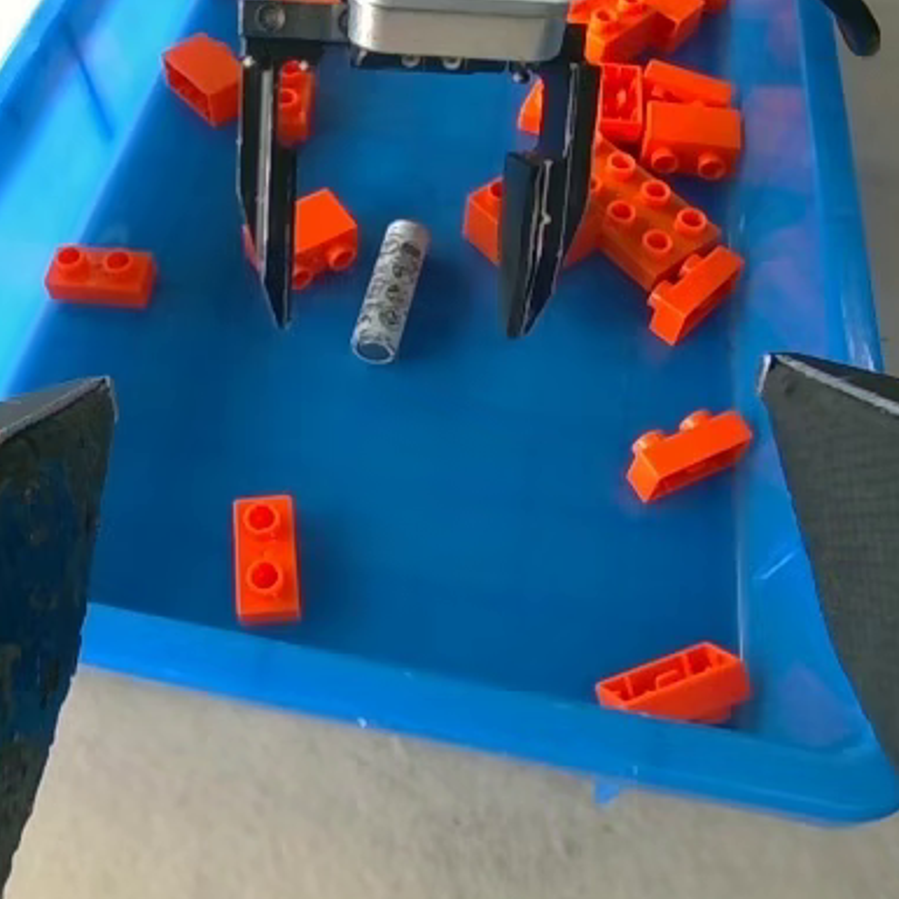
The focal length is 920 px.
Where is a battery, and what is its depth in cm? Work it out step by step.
Location: (386, 290)
Endpoints: (369, 362), (412, 219)
Apparent span = √((412 - 369)² + (362 - 219)²) = 149 px
Physical span ≈ 4.4 cm
Distance = focal length × physical span / apparent span = 920 × 4.4 / 149 = 27.2 cm
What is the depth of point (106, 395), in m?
0.097
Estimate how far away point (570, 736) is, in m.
0.153
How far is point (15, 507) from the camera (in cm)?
7.2
